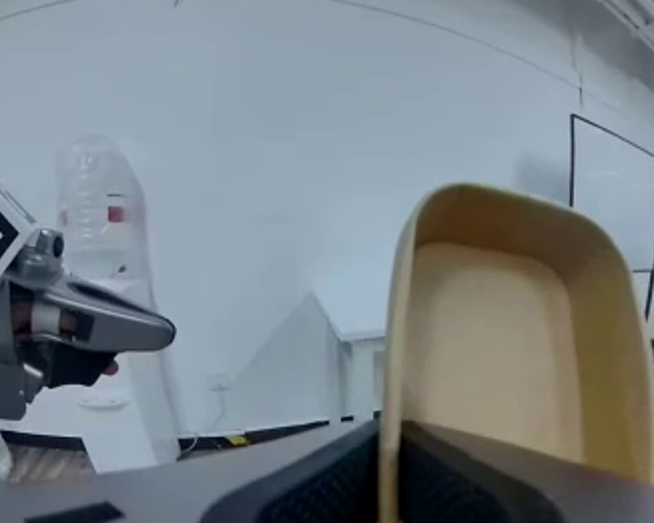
What is the depth value of the point at column 209, row 103? Answer in m. Answer in JSON.
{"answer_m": 1.23}
Guess how far the point at column 554, row 313 is from the lens. Answer in m. Answer in JSON.
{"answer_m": 0.13}
Determine whether the point at column 498, row 69 or the point at column 630, row 89 is closer to the camera. Answer in JSON.
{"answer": "point at column 498, row 69"}
Along the viewing direction, how far away is the point at column 514, row 389? Answer in m. Answer in JSON.
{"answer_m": 0.12}
So how far is the point at column 209, row 103 from the point at column 309, row 121? Answer in m. Answer in JSON.
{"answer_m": 0.44}
Distance, the point at column 554, row 313 to the point at column 376, row 255? Answer in m. Answer in JSON.
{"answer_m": 1.29}
